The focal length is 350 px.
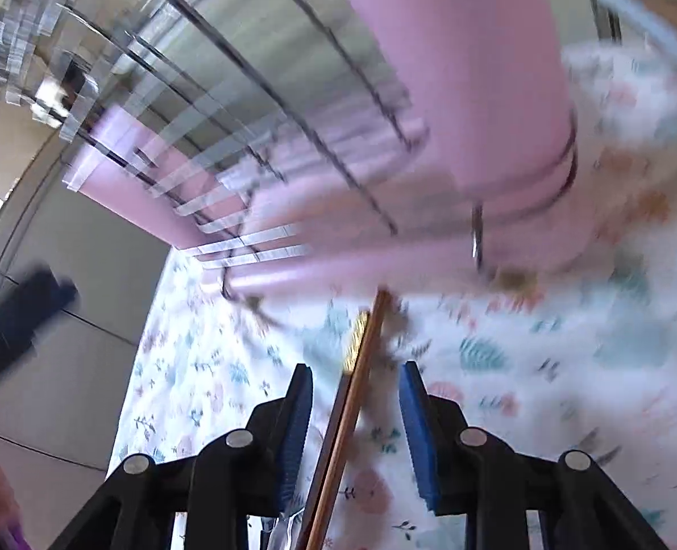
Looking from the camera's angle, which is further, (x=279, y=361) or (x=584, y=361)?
(x=279, y=361)

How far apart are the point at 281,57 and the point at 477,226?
933 mm

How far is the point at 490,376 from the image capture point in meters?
0.137

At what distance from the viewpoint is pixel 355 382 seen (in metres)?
0.163

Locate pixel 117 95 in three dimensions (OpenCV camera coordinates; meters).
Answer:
(-0.724, -0.587, 0.863)

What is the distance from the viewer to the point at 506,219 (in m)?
0.128

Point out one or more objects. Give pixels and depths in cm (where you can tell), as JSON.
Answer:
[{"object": "rack", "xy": [246, 87]}, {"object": "cup", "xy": [451, 30], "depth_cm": 7.0}, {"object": "chopsticks", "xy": [346, 428], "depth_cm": 15.3}]

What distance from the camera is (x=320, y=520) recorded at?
0.131 m

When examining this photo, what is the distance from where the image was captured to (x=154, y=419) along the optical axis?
266 millimetres

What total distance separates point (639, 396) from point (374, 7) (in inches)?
6.31

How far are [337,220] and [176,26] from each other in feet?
3.233

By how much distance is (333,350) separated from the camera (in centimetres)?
19.1

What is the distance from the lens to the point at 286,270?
202 millimetres

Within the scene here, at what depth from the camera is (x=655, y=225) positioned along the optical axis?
0.110 m

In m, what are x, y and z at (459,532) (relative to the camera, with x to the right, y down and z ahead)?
(0.048, 0.105, 0.108)

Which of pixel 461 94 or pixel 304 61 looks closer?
pixel 461 94

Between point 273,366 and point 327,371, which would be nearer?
point 327,371

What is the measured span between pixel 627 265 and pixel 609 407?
0.066 meters
